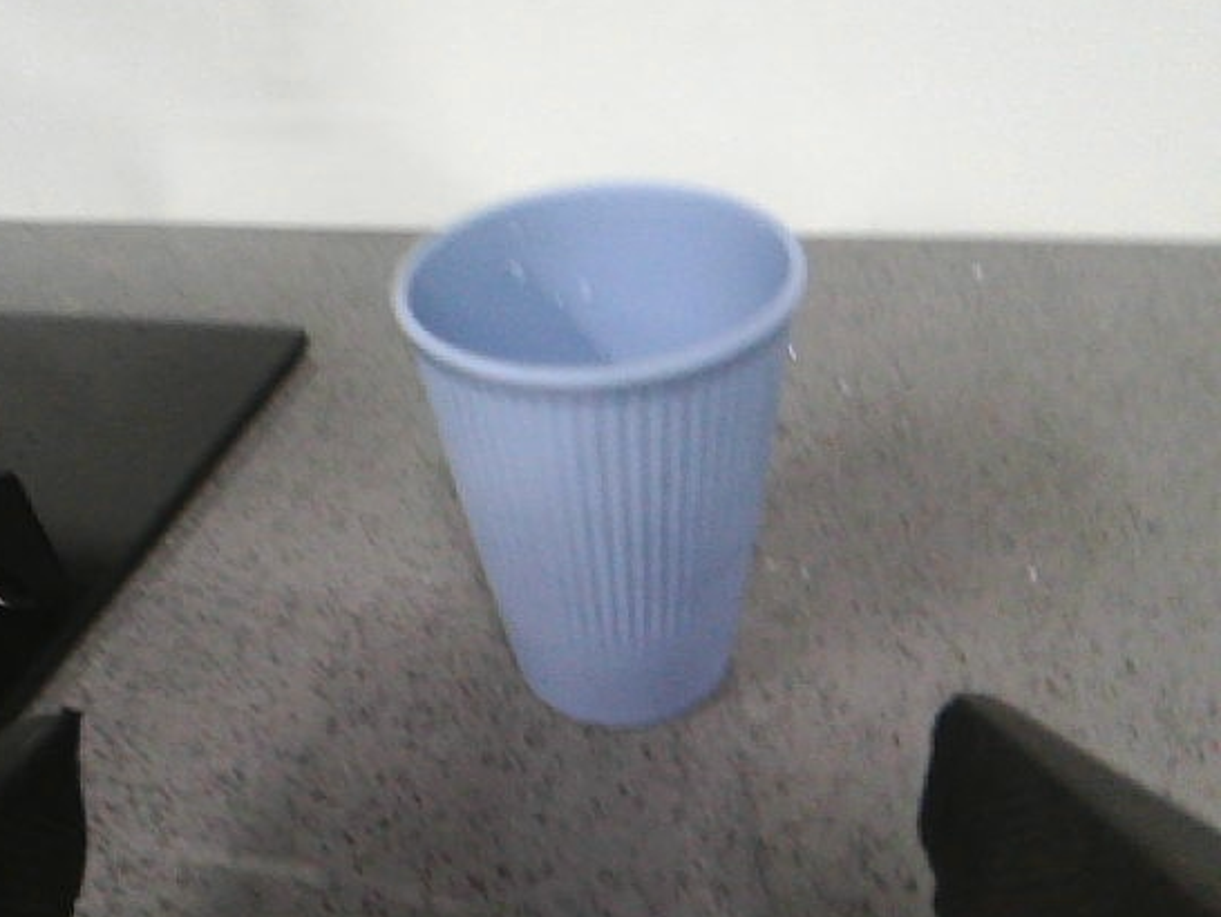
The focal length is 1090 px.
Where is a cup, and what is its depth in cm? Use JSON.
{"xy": [598, 329], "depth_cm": 25.8}
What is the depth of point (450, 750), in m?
0.262
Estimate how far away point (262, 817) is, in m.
0.252
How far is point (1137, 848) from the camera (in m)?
0.077
